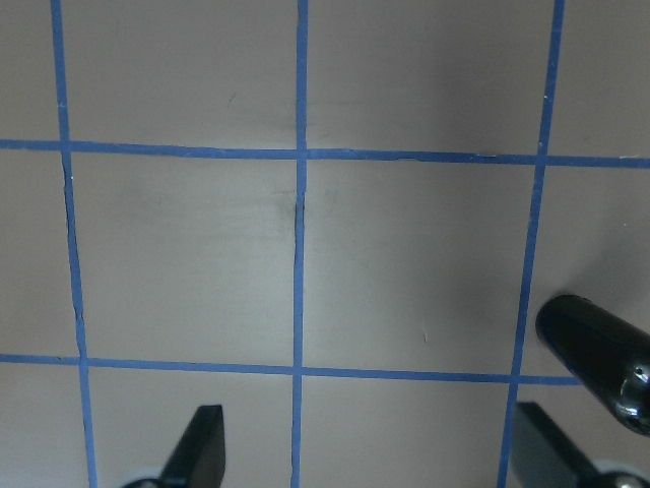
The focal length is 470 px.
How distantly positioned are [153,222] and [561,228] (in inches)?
16.67

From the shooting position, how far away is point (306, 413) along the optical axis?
1.754ft

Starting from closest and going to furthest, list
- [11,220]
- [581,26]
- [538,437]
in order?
1. [538,437]
2. [581,26]
3. [11,220]

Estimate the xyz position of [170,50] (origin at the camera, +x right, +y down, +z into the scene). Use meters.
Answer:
(-0.155, -0.188, 0.457)

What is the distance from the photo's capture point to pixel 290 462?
0.548m

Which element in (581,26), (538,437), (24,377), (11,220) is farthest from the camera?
(24,377)

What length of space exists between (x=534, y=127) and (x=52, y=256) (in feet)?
1.700

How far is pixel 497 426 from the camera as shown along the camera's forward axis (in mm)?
532

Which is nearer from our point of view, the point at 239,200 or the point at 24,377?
the point at 239,200

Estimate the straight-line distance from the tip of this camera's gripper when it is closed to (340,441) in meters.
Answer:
0.417

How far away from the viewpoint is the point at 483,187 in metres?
0.478

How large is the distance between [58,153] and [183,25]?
182mm

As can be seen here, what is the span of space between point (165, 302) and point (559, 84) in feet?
1.511

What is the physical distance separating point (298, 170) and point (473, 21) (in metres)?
0.219

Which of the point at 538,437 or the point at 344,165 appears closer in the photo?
the point at 538,437

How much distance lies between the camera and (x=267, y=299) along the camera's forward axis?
0.507m

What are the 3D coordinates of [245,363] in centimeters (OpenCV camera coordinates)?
(-9.4, 13.4, 52.3)

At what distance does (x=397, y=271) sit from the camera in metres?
0.498

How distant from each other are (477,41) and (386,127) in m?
0.117

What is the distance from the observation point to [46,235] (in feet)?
1.635

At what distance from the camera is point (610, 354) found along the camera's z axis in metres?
0.379

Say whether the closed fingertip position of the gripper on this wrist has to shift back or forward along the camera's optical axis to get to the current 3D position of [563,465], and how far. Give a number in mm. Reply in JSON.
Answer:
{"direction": "back", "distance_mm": 47}

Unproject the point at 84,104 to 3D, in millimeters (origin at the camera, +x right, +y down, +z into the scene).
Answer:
(-245, -139, 470)

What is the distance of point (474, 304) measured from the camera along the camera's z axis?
0.503 meters

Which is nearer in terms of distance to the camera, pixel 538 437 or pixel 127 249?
pixel 538 437

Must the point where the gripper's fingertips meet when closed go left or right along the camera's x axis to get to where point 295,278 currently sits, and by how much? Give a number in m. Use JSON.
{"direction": "left", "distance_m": 0.049}

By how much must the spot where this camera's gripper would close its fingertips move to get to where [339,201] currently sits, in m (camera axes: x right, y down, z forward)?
(-0.001, -0.101, 0.323)
